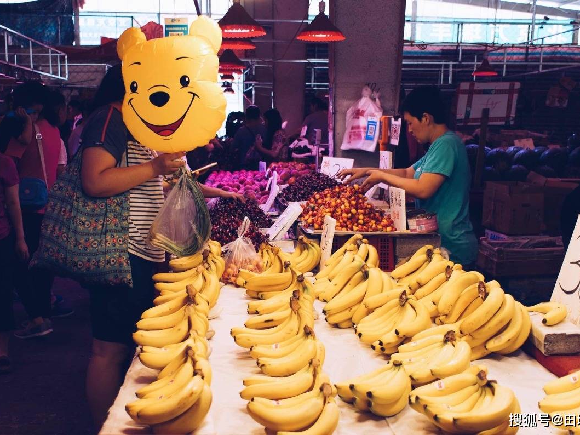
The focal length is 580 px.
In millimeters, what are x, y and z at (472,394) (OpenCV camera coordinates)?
(535, 518, 1695)

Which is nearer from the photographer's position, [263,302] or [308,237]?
[263,302]

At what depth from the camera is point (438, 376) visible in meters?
1.84

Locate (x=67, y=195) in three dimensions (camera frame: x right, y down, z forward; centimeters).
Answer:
(-104, -10, 274)

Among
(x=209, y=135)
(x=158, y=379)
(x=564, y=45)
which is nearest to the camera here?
(x=158, y=379)

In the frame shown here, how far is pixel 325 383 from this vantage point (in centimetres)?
168

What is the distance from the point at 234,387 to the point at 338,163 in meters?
3.60

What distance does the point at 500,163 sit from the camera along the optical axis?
29.3 ft

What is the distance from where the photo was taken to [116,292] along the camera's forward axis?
2821 millimetres

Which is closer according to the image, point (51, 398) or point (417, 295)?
point (417, 295)

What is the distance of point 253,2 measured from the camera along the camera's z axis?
55.6 ft

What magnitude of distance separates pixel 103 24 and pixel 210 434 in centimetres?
2163

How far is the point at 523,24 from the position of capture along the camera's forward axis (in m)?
19.6

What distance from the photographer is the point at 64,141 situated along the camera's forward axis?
31.4ft

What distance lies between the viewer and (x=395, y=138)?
17.7 ft

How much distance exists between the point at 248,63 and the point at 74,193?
16.0 m

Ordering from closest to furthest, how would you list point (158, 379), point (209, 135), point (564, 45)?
point (158, 379) < point (209, 135) < point (564, 45)

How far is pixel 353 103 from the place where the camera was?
6294 millimetres

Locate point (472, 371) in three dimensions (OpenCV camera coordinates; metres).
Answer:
(0.55, 0.46, 1.75)

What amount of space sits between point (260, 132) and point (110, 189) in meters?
6.93

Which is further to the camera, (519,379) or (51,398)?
(51,398)

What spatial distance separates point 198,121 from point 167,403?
1373mm

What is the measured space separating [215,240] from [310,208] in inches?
30.7
